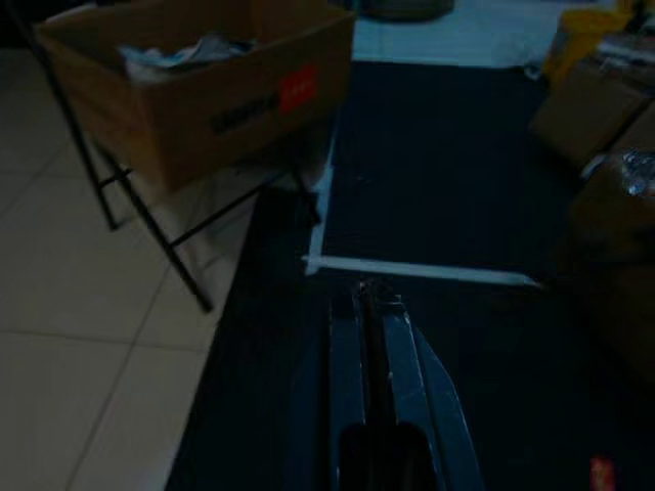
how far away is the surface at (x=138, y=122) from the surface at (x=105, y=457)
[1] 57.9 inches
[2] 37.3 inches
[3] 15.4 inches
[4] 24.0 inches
[4] 24.0 inches
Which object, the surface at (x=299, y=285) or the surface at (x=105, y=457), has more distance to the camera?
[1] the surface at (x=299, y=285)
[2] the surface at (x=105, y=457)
[1] the surface at (x=299, y=285)
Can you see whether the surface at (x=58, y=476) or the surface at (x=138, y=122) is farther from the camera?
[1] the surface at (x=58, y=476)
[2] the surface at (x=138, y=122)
[1] the surface at (x=58, y=476)
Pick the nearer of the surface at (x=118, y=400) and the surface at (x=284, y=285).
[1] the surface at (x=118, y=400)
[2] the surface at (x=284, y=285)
[1] the surface at (x=118, y=400)
